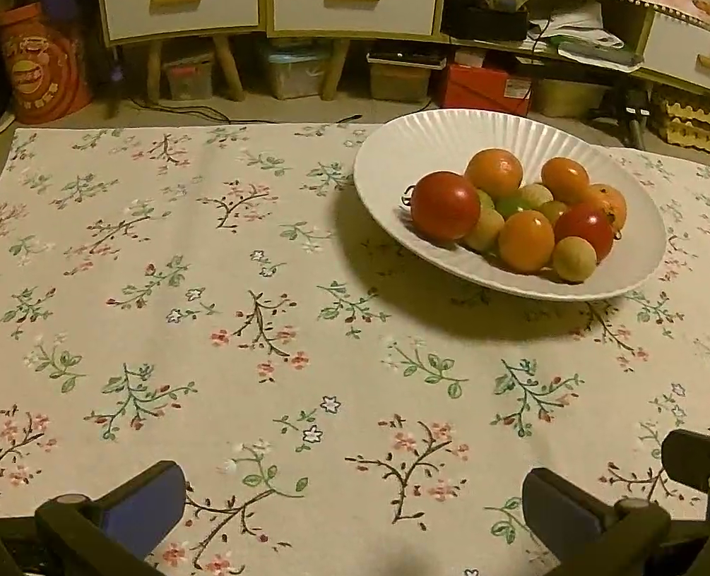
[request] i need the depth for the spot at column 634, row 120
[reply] Roughly 119.2 cm from the viewpoint.
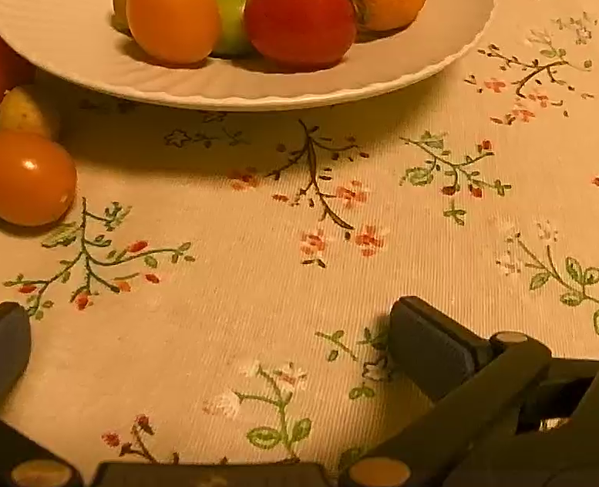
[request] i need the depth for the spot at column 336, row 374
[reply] Roughly 14.9 cm from the viewpoint.
